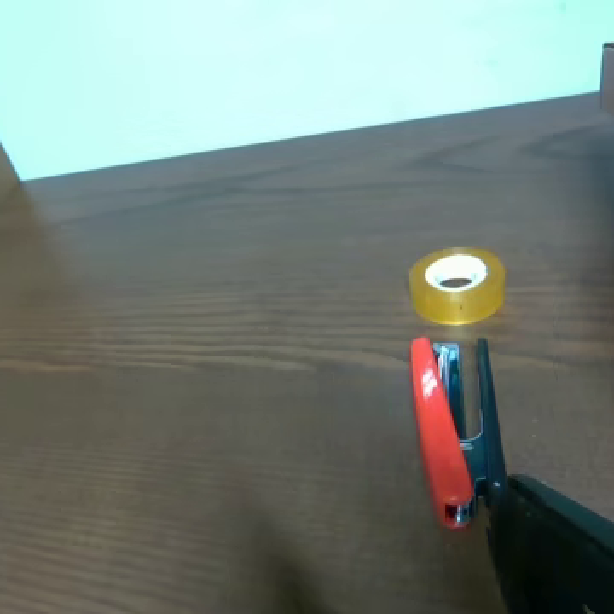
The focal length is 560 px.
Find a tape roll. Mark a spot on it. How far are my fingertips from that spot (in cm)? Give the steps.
Where the fingertips would meet: at (222, 504), depth ≈ 9.5 cm
Tape roll: at (457, 278), depth ≈ 34.2 cm
Ahead = object depth - fingertip depth = 34.2 - 9.5 = 24.7 cm
Right of the fingertips ≈ 14.3 cm
Down from the fingertips ≈ -5.2 cm
Total distance = √(ahead² + right² + down²) = √(24.7² + 14.3² + (-5.2)²) = 29.0 cm
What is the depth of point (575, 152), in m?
0.439
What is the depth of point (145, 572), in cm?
26.1
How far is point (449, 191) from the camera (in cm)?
44.4
